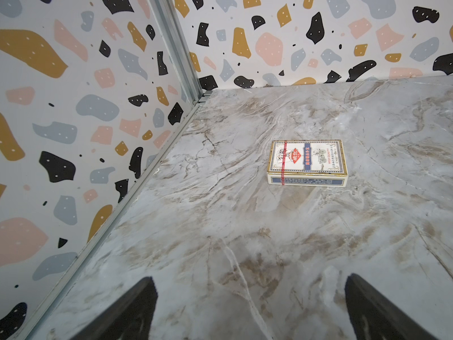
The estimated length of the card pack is 8.6 centimetres.
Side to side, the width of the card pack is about 5.8 centimetres.
